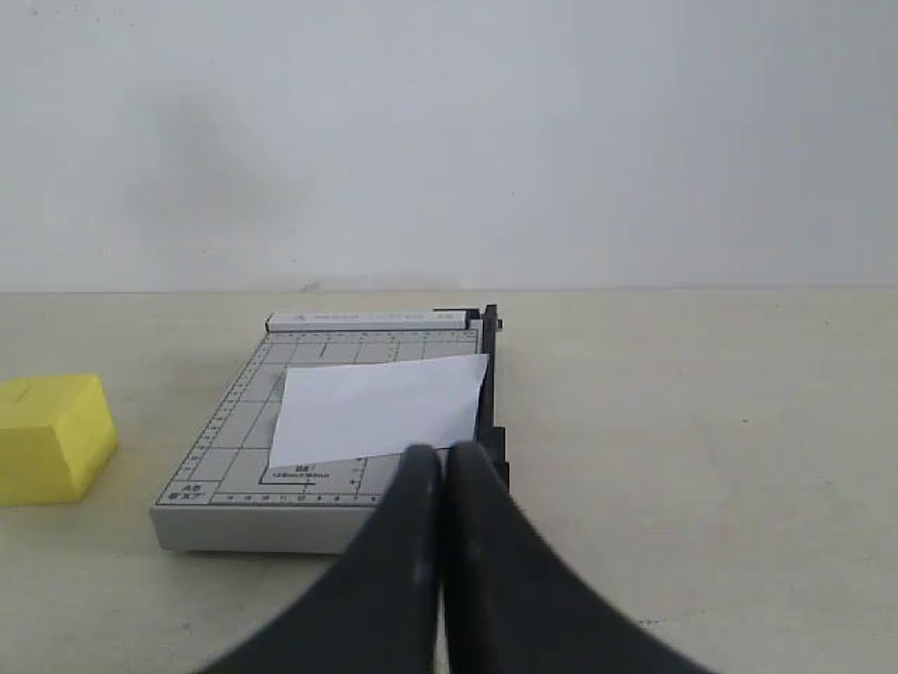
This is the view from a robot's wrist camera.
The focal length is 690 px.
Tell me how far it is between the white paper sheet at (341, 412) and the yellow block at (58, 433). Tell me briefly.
0.173 m
